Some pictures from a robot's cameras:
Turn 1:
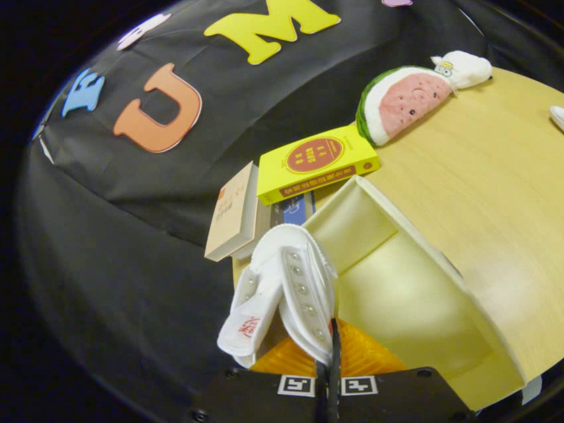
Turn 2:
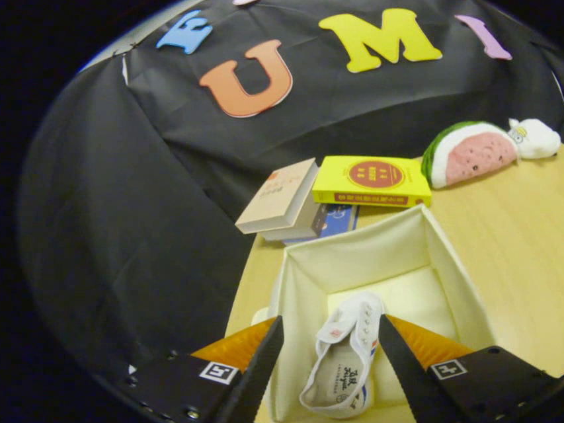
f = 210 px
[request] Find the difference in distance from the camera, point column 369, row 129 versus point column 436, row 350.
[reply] 54.9 centimeters
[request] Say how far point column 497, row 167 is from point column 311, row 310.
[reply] 57.8 centimeters
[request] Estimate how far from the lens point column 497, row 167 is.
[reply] 31.3 centimeters
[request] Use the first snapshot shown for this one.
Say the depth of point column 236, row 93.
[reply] 55.5 centimeters
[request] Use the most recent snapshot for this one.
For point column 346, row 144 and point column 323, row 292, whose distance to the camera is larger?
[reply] point column 346, row 144
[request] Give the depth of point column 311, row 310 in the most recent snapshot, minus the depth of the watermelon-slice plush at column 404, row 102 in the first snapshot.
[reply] -6.5 centimeters
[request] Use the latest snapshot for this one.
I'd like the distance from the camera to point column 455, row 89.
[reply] 41.4 centimeters
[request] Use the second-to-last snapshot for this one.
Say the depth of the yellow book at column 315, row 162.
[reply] 43.5 centimeters
